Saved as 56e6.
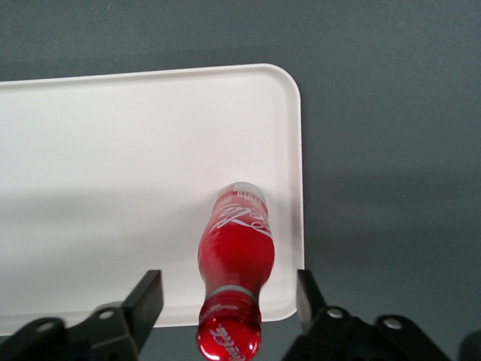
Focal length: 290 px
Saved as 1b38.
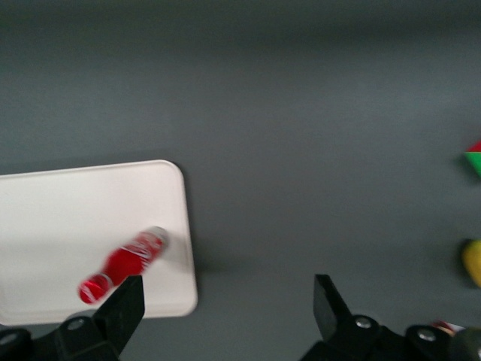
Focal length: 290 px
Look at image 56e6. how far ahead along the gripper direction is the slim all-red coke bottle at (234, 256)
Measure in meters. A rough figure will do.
0.01
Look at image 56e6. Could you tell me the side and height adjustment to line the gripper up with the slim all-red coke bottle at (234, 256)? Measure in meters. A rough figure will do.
right: 0.00, then up: 0.01
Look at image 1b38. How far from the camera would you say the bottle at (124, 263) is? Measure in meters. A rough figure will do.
0.37
